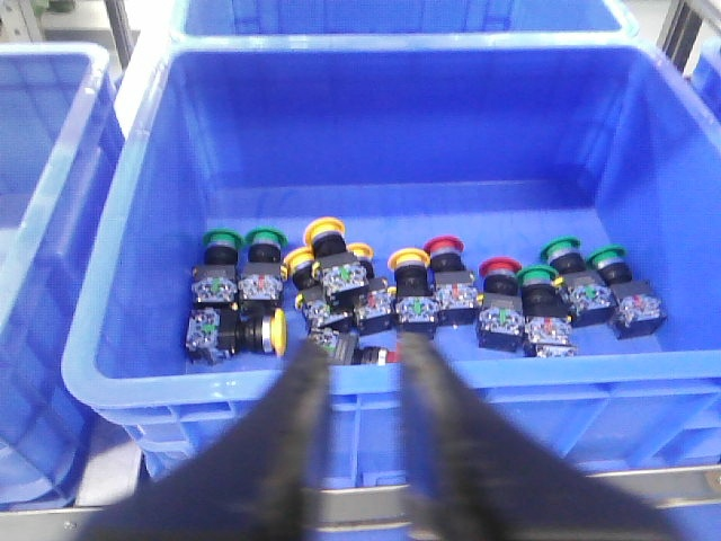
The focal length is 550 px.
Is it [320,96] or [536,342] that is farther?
[320,96]

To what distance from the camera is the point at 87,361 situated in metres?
0.273

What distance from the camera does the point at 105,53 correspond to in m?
0.453

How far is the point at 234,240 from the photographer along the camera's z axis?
1.628ft

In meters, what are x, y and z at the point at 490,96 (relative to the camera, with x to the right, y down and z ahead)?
(0.119, -0.139, 0.514)

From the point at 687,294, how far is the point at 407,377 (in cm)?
42.6

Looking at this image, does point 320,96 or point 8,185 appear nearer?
point 320,96

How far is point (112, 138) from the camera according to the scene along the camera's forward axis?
44.6 centimetres

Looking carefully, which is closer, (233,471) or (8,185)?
(233,471)

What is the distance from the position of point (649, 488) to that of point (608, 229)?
0.824ft

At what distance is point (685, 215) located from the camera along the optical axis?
43.9 centimetres

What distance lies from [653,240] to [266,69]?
363mm

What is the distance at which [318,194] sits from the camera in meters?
0.576

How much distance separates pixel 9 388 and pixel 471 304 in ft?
1.073

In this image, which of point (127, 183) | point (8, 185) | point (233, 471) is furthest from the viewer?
point (8, 185)

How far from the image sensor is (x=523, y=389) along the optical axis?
29.0 centimetres

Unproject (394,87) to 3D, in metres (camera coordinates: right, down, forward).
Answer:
(0.030, -0.143, 0.497)

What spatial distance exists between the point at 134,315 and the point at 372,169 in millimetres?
301

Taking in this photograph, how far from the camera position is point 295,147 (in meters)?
0.540

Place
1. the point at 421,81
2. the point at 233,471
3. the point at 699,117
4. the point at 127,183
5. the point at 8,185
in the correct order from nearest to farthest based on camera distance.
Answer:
the point at 233,471 < the point at 127,183 < the point at 699,117 < the point at 421,81 < the point at 8,185

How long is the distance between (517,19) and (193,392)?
67.4 cm

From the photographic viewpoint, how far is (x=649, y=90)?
1.566ft

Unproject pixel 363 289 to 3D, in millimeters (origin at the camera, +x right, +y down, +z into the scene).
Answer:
(2, 34, 445)
